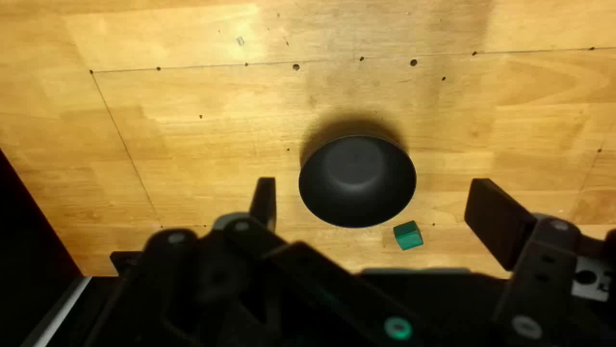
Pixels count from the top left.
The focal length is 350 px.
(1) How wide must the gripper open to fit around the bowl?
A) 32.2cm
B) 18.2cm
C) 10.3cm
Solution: B) 18.2cm
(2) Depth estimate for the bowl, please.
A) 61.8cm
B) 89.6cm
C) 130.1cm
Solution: A) 61.8cm
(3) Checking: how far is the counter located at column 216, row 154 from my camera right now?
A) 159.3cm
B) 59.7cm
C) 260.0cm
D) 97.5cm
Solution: B) 59.7cm
